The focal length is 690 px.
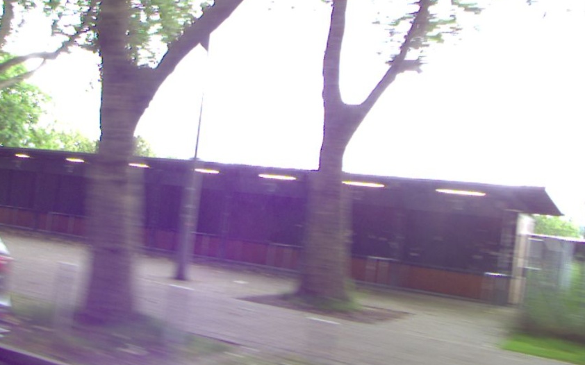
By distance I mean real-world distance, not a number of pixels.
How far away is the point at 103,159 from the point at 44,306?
312cm

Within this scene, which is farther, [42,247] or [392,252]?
[392,252]

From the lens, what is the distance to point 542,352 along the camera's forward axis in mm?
11669

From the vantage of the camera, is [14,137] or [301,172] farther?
[14,137]

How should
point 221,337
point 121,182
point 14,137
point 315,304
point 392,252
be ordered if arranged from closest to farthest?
1. point 121,182
2. point 221,337
3. point 315,304
4. point 392,252
5. point 14,137

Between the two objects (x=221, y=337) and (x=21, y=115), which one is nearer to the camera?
(x=221, y=337)

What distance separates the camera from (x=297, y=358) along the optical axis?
8.42 metres

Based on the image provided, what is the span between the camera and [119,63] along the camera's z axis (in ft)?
26.0

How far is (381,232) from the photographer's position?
22.6 meters

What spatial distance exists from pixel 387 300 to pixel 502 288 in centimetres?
478

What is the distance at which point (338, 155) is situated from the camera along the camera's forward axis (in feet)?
46.9

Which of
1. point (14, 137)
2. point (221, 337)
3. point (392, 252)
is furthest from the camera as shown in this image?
point (14, 137)

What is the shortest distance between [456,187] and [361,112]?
602cm

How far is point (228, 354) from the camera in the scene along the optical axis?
809 cm

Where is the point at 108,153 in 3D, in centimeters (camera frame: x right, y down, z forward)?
(-216, -34, 786)

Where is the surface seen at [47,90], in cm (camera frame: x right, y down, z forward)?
(-1635, -593, 4466)

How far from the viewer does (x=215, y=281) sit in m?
17.0

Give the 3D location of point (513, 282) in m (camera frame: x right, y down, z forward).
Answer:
(6.40, 2.86, 20.84)

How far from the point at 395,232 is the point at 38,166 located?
14.7 metres

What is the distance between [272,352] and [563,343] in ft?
22.8

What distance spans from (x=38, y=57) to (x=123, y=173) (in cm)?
1767

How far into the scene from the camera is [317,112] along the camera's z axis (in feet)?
47.5

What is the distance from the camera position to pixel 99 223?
7.93m
